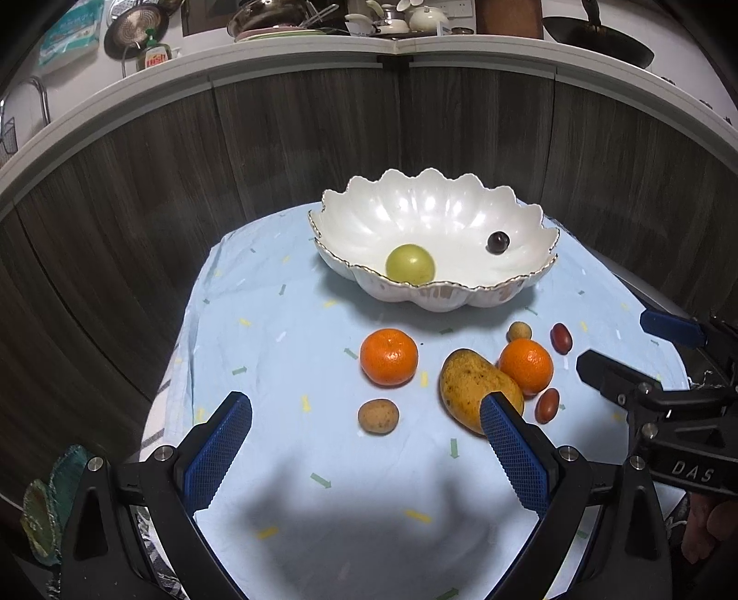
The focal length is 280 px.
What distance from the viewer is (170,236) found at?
398mm

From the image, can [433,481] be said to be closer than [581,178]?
Yes

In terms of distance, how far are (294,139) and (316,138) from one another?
49mm

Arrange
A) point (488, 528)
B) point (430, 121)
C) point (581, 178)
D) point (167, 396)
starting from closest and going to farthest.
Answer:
point (488, 528), point (167, 396), point (581, 178), point (430, 121)

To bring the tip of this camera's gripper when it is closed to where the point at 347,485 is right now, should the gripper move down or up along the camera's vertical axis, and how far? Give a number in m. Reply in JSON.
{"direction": "down", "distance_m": 0.079}

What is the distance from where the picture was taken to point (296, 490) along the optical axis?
16.1 cm

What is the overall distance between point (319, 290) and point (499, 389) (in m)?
0.210

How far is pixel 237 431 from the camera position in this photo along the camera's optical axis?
0.296 ft

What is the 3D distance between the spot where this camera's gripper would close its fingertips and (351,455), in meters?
0.081

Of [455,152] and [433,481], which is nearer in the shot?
[433,481]

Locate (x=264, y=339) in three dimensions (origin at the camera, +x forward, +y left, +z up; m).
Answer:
(0.260, 0.097, -0.024)

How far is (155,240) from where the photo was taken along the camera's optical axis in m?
0.380

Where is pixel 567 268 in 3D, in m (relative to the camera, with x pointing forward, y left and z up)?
(0.307, -0.271, 0.061)

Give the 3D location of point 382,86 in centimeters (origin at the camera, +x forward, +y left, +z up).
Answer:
(50.7, -3.9, 53.4)

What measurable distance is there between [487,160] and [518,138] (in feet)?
0.315

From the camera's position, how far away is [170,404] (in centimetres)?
20.6

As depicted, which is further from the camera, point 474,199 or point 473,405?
point 474,199

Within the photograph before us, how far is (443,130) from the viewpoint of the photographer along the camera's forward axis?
0.534 meters

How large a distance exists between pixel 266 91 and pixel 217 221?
10.27 inches

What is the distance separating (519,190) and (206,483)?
64.0 cm

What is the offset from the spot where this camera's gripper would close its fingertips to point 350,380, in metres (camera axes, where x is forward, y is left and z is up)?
(0.094, 0.012, -0.019)

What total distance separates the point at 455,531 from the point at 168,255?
21.70 inches

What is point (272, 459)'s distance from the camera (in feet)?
0.583

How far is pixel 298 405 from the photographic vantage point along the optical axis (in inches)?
8.26

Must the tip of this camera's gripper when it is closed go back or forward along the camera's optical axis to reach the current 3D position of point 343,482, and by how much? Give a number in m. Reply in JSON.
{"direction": "forward", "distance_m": 0.034}

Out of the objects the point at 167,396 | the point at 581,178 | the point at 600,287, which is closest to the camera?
the point at 167,396

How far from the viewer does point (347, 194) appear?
0.359 metres
